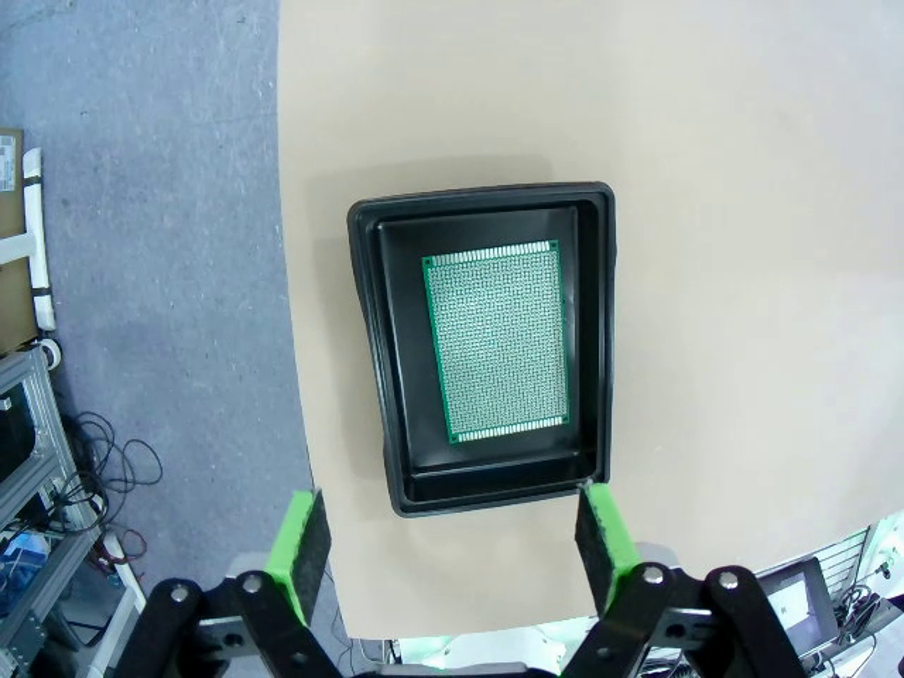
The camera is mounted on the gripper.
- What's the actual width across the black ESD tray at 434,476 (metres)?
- Around 0.131 metres.
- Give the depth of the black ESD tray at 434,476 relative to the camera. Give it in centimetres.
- Around 31.9 centimetres.
